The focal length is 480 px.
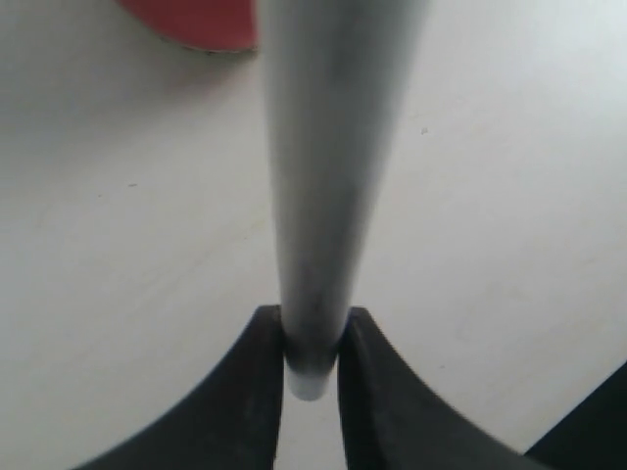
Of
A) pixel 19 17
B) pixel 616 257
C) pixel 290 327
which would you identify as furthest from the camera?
pixel 616 257

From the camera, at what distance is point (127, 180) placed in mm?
269

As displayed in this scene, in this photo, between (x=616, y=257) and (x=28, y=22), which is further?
(x=616, y=257)

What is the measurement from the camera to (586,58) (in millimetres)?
311

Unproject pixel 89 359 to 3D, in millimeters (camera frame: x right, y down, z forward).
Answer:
(-118, 78, 259)

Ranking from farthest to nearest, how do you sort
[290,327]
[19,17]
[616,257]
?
1. [616,257]
2. [19,17]
3. [290,327]

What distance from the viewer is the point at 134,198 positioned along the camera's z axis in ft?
0.88

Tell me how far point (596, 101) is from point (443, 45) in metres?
0.11

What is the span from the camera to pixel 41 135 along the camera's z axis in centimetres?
26.5

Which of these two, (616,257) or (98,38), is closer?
(98,38)

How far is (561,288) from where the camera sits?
298mm

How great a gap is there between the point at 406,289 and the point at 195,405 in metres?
0.23

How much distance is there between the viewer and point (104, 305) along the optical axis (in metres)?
0.26

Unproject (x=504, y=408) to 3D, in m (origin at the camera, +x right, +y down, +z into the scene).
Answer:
(0.113, 0.115, 0.287)

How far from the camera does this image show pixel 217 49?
0.833ft

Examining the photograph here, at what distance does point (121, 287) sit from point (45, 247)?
0.148 feet

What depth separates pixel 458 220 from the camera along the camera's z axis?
292 mm

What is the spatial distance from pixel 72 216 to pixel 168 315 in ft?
0.24

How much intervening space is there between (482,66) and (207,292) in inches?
8.48

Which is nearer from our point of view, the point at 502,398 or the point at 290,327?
the point at 290,327

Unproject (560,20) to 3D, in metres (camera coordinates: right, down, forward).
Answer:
(0.159, -0.123, 0.311)

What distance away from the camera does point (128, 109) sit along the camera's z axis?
0.892 ft

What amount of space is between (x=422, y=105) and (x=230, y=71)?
11.7 centimetres
